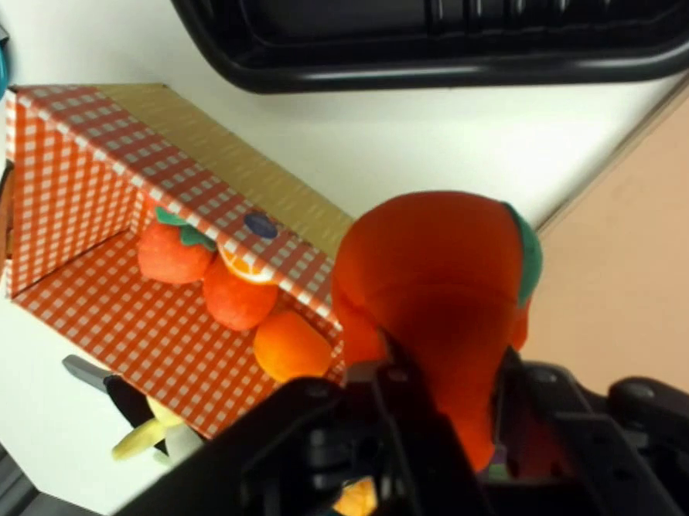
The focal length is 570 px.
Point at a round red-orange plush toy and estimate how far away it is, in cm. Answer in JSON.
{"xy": [175, 263], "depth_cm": 37.5}
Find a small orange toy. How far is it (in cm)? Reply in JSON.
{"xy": [291, 350], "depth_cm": 38.7}
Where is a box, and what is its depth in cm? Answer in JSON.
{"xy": [120, 151], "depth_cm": 27.3}
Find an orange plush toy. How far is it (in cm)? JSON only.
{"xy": [436, 275], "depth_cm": 13.9}
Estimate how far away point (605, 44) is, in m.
0.220
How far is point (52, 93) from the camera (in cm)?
28.0
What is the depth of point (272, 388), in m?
0.421
